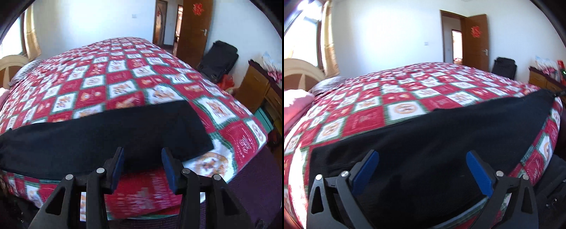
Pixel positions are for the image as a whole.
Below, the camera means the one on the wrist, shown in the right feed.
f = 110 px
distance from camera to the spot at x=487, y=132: 155 millimeters
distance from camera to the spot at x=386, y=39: 1701 millimeters
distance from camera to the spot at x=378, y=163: 119 millimeters
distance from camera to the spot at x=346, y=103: 321 millimeters
